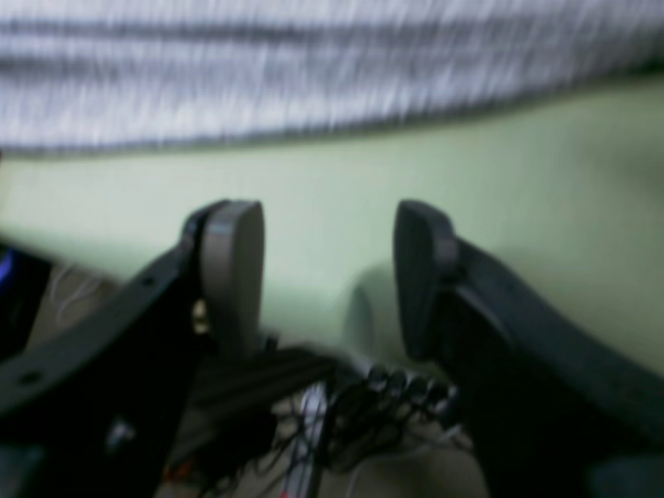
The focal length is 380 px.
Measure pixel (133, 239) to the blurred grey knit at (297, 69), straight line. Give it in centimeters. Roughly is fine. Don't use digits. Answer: Fifteen centimetres.
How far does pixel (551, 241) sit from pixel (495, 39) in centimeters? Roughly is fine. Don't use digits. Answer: Ten centimetres.
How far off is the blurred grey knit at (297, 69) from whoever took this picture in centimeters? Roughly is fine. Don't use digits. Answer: Twenty-one centimetres.
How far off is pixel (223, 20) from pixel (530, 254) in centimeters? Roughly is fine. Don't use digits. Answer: Twenty-one centimetres.
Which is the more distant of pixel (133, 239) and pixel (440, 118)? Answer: Pixel (133, 239).
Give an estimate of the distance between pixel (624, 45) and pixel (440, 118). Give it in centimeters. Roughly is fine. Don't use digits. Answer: Eight centimetres.
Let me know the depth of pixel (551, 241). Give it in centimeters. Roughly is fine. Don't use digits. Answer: Seventeen centimetres.
